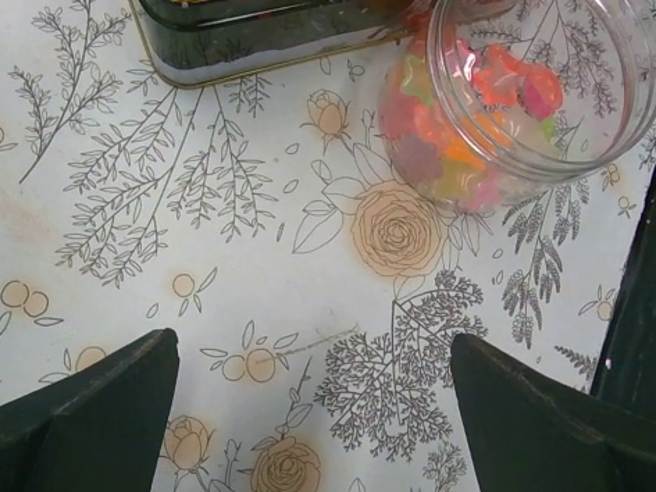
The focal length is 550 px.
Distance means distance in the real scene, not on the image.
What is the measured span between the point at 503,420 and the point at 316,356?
112mm

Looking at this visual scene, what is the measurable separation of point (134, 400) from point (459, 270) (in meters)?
0.15

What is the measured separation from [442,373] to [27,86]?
19.5cm

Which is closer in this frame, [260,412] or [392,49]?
[260,412]

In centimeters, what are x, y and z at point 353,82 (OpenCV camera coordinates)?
(1.1, -6.8, 23.3)

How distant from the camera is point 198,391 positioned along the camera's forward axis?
7.83 inches

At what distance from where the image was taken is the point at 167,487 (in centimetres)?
19.1

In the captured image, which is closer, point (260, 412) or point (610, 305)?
point (260, 412)

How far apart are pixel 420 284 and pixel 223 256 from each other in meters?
0.08

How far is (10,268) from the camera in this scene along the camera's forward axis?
191 mm

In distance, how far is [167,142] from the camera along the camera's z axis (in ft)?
0.69

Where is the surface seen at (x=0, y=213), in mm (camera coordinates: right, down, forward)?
(-117, -12, 193)

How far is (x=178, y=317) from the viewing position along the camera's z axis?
0.20m

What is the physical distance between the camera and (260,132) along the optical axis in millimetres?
220

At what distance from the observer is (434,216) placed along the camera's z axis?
233mm

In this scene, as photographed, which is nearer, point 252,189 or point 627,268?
point 252,189

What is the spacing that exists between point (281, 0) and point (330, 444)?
15.8cm

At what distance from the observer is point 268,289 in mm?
211

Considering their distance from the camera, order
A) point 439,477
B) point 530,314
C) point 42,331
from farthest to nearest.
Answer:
point 530,314 > point 439,477 > point 42,331

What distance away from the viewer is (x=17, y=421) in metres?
0.08

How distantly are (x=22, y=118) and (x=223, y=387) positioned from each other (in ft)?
0.41

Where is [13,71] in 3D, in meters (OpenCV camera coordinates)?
(-0.116, -0.064, 0.202)

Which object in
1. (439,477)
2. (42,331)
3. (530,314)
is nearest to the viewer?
(42,331)
